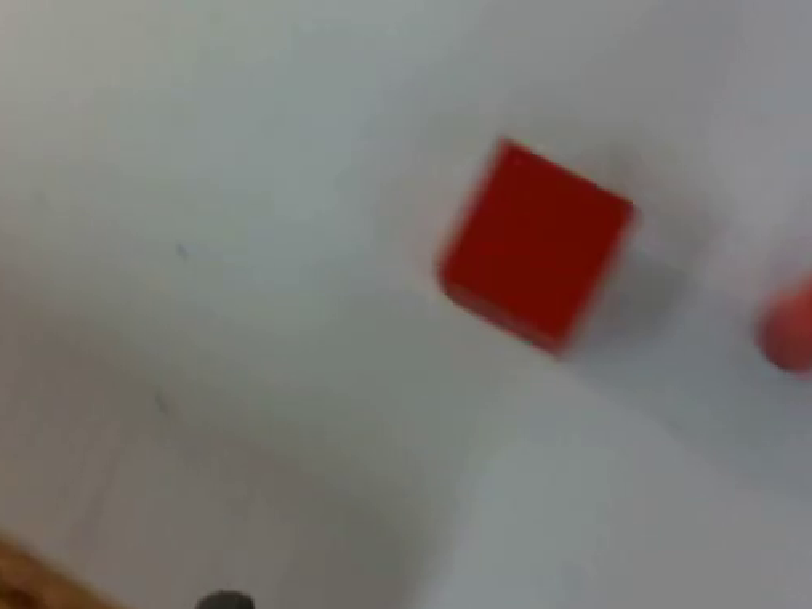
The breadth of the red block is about 0.05 m.
